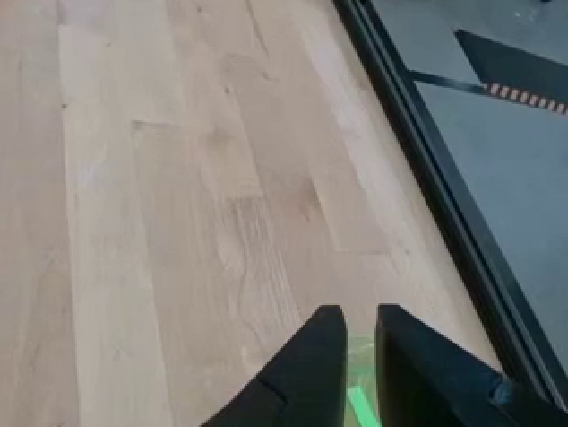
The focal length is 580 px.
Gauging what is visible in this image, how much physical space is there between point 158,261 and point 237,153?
4.85 inches

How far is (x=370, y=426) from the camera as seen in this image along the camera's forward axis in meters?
0.351

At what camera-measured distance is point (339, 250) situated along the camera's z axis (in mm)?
429

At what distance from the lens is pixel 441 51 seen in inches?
104.02

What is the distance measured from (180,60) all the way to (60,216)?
197 millimetres

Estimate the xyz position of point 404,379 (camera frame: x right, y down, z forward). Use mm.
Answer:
(17, 24, 83)

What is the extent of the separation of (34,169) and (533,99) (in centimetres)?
273.9

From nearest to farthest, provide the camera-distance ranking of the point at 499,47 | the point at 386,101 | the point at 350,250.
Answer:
the point at 350,250 < the point at 386,101 < the point at 499,47

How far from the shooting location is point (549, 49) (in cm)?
315.9

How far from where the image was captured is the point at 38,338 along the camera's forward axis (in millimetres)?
304

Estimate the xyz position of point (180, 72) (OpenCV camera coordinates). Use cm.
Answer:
(-8.6, -11.6, 48.4)

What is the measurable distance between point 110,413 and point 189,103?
0.835ft

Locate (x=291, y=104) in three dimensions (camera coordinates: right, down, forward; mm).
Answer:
(7, -96, 517)

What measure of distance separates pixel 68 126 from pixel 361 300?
23.5 cm

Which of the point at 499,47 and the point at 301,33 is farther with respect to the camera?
the point at 499,47

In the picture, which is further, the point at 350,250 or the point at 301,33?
the point at 301,33

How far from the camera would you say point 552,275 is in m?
1.955

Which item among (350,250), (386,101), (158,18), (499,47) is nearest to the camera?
(350,250)

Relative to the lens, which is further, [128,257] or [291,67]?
[291,67]

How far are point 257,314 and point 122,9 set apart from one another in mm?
300

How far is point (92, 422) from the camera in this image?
28.9cm

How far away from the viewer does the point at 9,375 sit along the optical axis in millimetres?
287

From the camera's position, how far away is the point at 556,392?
1.339 ft
